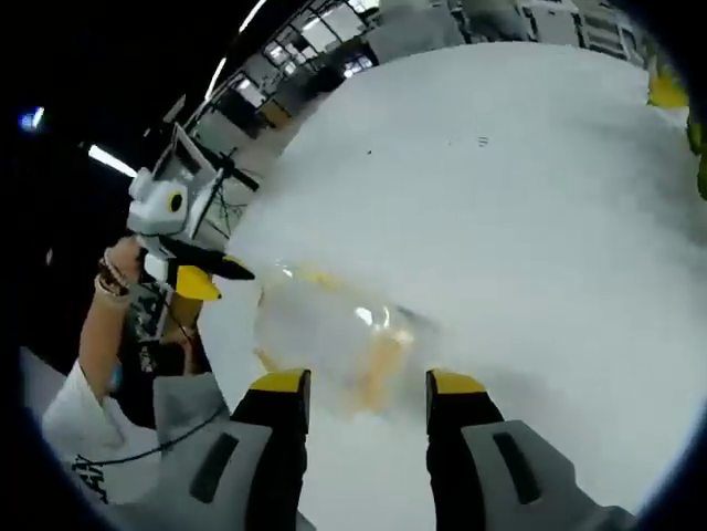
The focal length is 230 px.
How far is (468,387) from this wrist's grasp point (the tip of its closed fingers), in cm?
5.6

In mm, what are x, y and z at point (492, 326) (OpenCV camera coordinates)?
(117, 52, 183)

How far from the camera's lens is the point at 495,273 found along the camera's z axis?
0.20 m

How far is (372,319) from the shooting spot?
0.860 feet

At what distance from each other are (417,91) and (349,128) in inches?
7.72

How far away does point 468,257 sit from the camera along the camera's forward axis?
8.76 inches

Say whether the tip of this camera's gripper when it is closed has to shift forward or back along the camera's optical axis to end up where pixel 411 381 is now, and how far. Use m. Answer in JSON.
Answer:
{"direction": "forward", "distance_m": 0.079}

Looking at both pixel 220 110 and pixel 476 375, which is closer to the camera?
pixel 476 375

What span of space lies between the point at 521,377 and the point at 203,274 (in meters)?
0.31

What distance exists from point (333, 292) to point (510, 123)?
1.211 feet

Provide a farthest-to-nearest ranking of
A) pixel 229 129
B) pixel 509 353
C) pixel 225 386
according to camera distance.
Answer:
pixel 229 129 → pixel 225 386 → pixel 509 353

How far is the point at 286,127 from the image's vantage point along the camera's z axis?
158.59 inches

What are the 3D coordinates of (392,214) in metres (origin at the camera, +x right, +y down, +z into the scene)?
(0.041, -0.074, 0.308)

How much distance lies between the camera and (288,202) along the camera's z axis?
0.52 meters

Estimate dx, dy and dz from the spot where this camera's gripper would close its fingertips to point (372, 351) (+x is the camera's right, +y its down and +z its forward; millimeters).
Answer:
(0, 34, 117)

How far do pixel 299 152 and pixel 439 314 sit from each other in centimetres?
64.5

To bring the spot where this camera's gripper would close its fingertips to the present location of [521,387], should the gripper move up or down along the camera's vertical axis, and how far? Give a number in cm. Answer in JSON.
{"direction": "down", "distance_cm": 4.4}

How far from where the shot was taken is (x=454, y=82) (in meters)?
0.37

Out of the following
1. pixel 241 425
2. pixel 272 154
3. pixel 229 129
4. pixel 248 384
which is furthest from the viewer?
pixel 229 129

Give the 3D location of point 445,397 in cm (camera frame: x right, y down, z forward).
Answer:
(3.3, 5.1, 8.0)

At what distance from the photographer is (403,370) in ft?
0.71

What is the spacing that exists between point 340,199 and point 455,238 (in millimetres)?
225

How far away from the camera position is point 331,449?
217 mm

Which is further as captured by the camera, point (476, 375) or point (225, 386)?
point (225, 386)

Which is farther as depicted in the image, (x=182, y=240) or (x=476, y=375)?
(x=182, y=240)

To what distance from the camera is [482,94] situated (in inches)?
11.99

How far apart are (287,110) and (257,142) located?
40.25 inches
